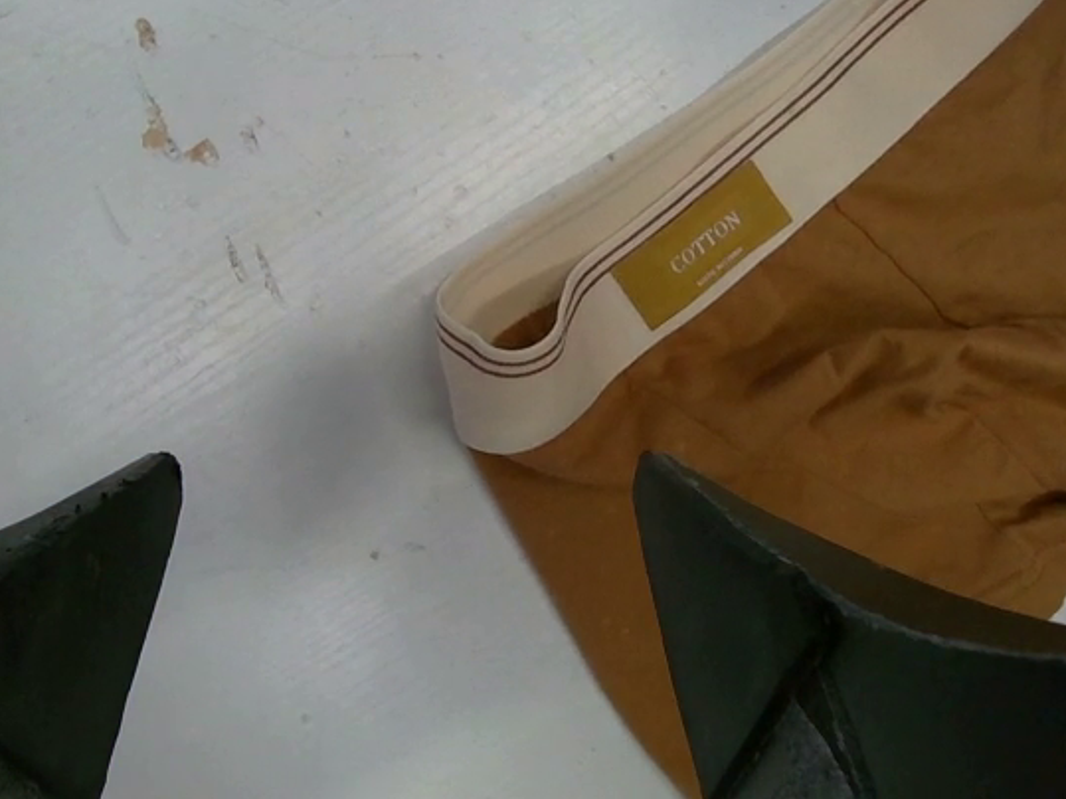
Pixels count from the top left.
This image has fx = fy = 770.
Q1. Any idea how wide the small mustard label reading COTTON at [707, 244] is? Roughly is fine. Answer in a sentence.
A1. A gripper closing on the small mustard label reading COTTON at [707, 244] needs an opening of about 1 inch.

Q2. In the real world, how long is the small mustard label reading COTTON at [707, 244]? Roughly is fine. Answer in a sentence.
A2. The estimated length of the small mustard label reading COTTON at [707, 244] is 2 inches.

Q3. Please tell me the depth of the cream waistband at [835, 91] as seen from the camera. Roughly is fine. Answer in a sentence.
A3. The camera depth at the cream waistband at [835, 91] is 10 inches.

